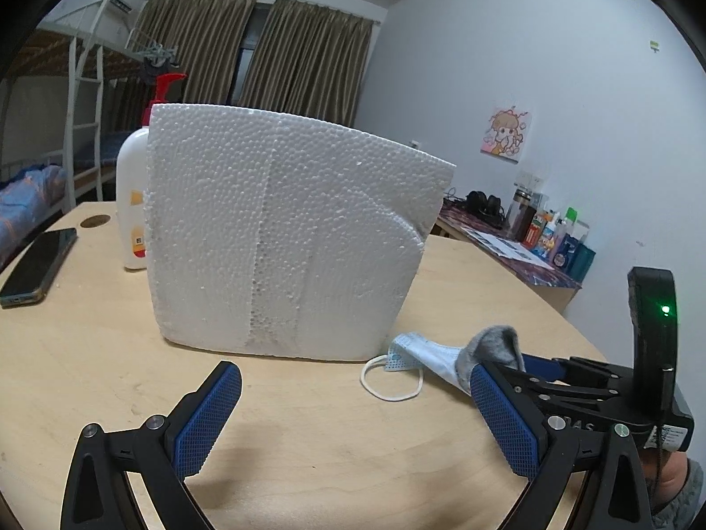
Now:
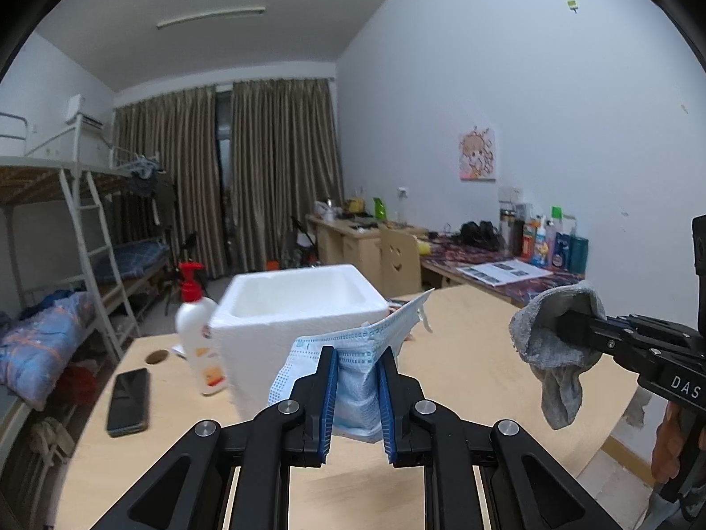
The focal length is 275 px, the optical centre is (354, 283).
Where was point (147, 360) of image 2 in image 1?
[83, 222]
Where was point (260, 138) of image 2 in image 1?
[285, 56]
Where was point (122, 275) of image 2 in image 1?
[103, 160]
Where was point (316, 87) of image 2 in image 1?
[360, 25]
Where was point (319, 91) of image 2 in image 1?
[360, 29]
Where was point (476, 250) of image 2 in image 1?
[479, 220]
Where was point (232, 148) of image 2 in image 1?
[254, 60]
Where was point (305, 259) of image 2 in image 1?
hidden
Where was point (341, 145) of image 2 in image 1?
[364, 87]
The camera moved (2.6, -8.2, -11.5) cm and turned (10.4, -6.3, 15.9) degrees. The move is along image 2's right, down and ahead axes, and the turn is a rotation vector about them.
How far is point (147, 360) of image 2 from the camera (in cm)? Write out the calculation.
In image 1: (83, 222)
Lens distortion: too large to triangulate
Depth by eye ≈ 41.9 cm
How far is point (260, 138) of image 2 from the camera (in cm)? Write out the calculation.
In image 1: (285, 56)
Lens distortion: too large to triangulate
Depth by eye ≈ 309.1 cm
